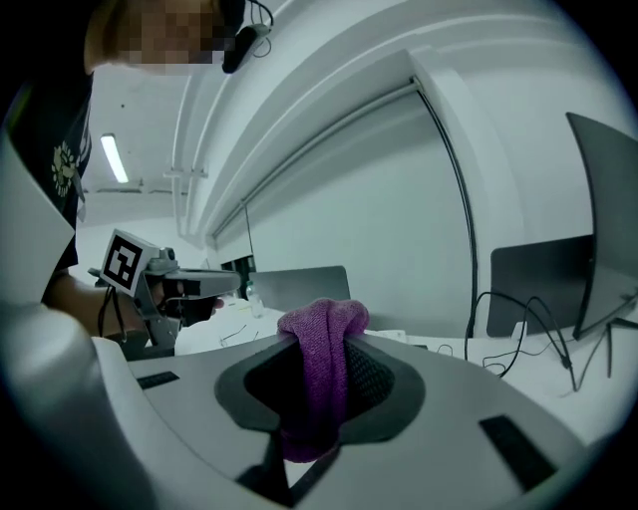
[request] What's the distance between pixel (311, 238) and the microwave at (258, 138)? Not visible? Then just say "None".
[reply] None
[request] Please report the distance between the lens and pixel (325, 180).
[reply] The depth is 0.842 m.
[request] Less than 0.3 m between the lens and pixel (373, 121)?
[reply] no
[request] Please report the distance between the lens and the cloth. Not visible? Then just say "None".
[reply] I'd say 0.081 m.
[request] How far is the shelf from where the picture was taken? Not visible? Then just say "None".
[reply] None
